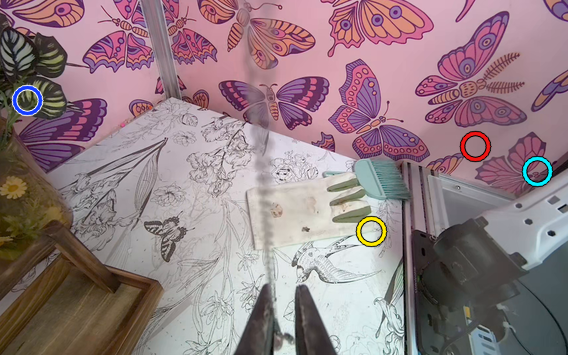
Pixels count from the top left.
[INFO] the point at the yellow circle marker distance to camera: 0.444 m
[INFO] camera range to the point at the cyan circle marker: 0.484 m
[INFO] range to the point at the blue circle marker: 0.281 m
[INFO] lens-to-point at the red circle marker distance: 0.501 m
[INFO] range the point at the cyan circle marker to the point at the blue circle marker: 0.910 m
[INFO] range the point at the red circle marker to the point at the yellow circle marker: 0.318 m
